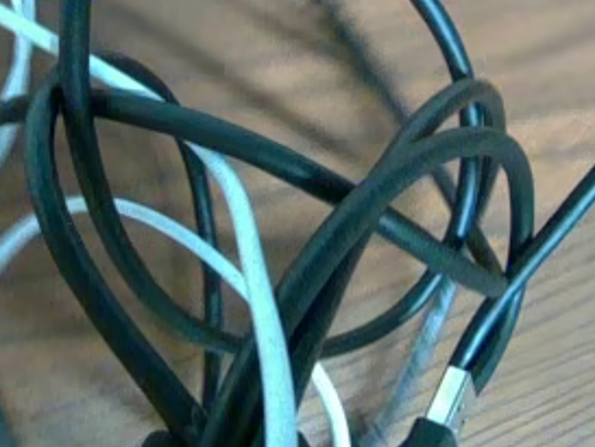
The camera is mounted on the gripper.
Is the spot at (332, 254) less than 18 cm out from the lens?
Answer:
Yes.
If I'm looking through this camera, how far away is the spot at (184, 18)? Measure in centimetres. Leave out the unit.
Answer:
20.8
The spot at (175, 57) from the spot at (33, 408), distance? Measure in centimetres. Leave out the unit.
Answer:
10.5
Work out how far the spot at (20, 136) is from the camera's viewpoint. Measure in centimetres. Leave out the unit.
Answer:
18.7
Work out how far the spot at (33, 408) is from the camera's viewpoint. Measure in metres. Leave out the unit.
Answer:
0.175
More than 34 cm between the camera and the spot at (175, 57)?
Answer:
No.
